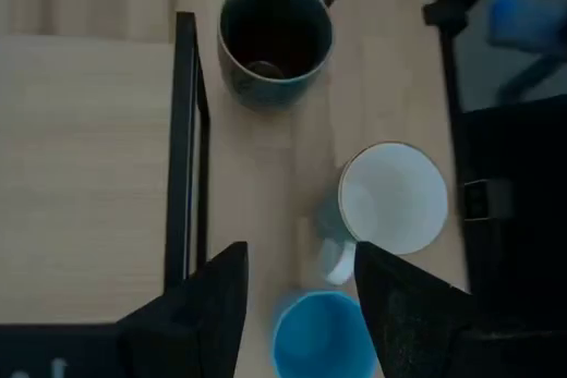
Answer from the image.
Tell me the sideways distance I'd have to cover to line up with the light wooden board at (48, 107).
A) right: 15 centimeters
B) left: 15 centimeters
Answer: B
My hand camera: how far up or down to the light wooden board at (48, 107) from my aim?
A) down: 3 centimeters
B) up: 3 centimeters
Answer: B
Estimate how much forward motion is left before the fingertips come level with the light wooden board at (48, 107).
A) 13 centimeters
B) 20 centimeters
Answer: A
